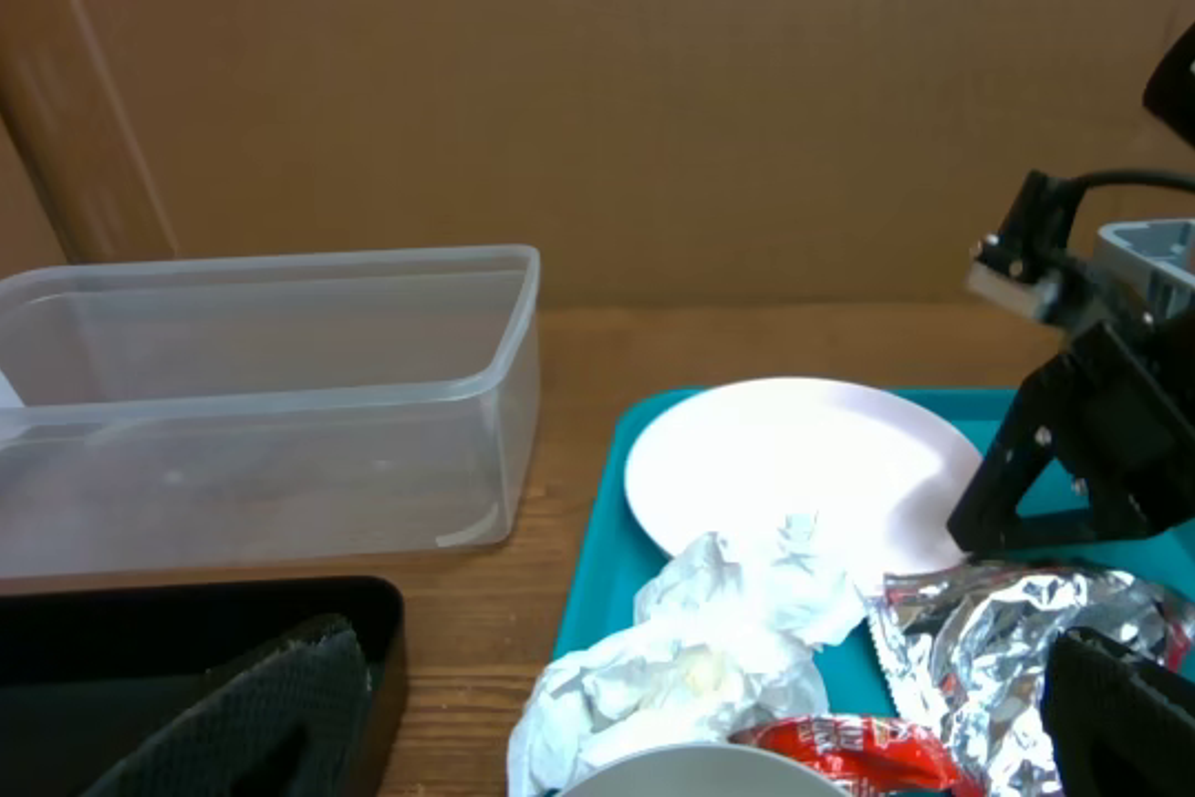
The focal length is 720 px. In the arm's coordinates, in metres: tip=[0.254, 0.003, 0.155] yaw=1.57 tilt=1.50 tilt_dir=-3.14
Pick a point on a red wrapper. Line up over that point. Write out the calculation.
Red wrapper: pixel (877, 753)
Spot straight below the gripper: below the image
Gap right in the image ≈ 0.056 m
Gap up in the image ≈ 0.082 m
Image right, in the arm's axes = (cos(yaw), sin(yaw)) = (cos(1.57), sin(1.57)) = (0.001, 1.000)
Image up, in the arm's axes = (-sin(yaw), cos(yaw)) = (-1.000, 0.001)
Move = gap right × image right + gap up × image up = 0.056 × (0.001, 1.000) + 0.082 × (-1.000, 0.001) = (-0.082, 0.056) m
New position = tip + move = (0.254, 0.003) + (-0.082, 0.056) = (0.172, 0.059) m
Distance to move = √((-0.082)² + 0.056²) = 0.099 m
Lined up before moving (within 0.02 m)? 0.099 ≥ 0.02, so no
